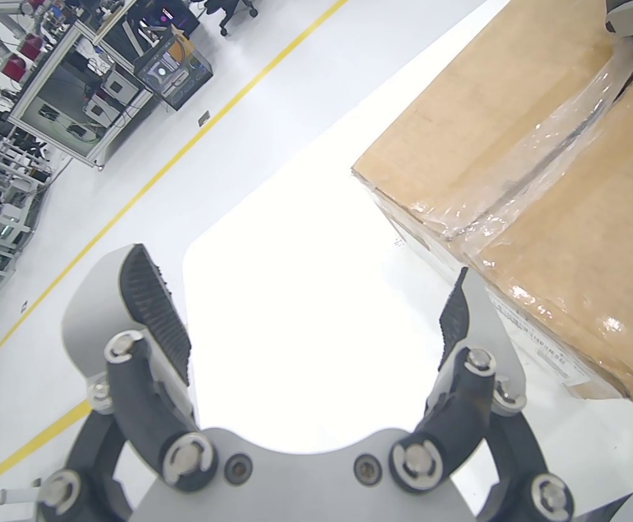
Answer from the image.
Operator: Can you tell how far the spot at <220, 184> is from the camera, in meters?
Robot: 1.903 m from the camera.
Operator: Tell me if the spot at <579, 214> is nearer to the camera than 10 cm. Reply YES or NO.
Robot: NO.
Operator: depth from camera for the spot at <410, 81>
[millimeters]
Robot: Approximately 518 mm.
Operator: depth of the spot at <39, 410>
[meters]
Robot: About 2.022 m.
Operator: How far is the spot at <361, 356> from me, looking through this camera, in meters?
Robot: Around 0.377 m.
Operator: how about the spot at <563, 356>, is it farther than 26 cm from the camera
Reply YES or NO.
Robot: NO.
